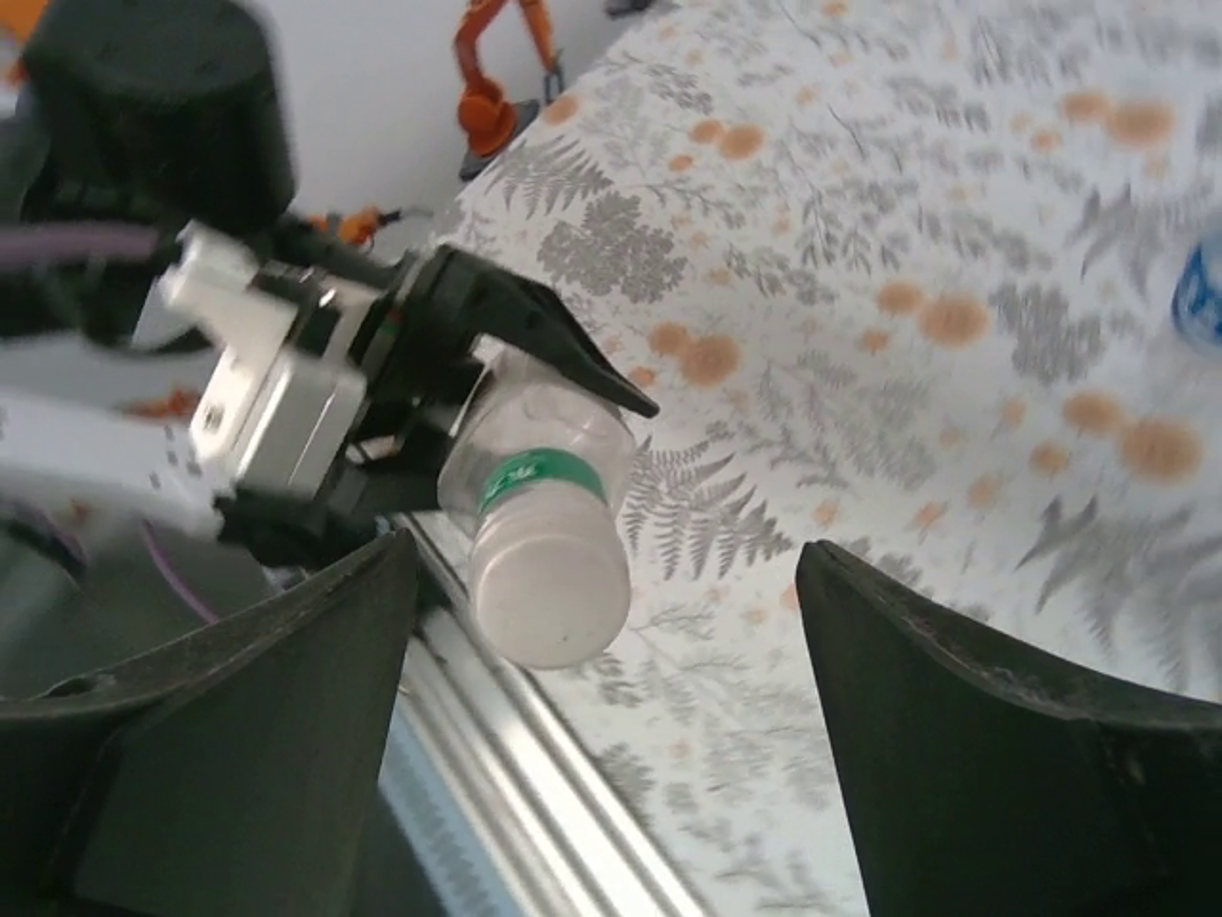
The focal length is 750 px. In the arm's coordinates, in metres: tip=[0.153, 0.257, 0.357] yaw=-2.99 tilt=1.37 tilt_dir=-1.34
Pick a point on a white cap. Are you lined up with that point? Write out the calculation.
White cap: at (554, 589)
Going straight down, the gripper lands at: (829, 747)
Gap right in the image ≈ -0.025 m
Gap up in the image ≈ 0.003 m
Image right, in the arm's axes = (cos(yaw), sin(yaw)) = (cos(-2.99), sin(-2.99)) = (-0.989, -0.151)
Image up, in the arm's axes = (-sin(yaw), cos(yaw)) = (0.151, -0.989)
Move = gap right × image right + gap up × image up = -0.025 × (-0.989, -0.151) + 0.003 × (0.151, -0.989) = (0.025, 0.001) m
Goal = tip + move = (0.153, 0.257) + (0.025, 0.001) = (0.178, 0.258) m
Distance to move = √(0.025² + 0.001²) = 0.025 m
Lined up (within 0.02 m)? 0.025 ≥ 0.02, so no
